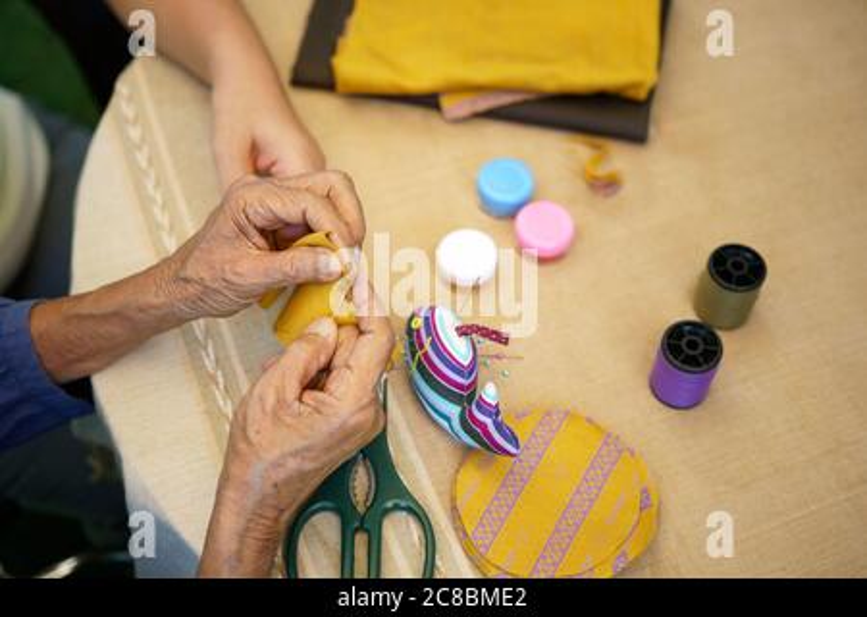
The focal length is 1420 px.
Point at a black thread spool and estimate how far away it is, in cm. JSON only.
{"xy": [729, 286], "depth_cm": 80.4}
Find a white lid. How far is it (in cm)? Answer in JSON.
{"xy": [467, 257], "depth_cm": 85.0}
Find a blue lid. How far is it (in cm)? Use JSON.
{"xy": [505, 186], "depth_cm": 88.1}
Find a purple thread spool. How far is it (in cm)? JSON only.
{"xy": [686, 365], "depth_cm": 77.9}
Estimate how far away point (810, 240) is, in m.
0.872
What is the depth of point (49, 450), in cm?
101.0
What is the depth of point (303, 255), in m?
0.763
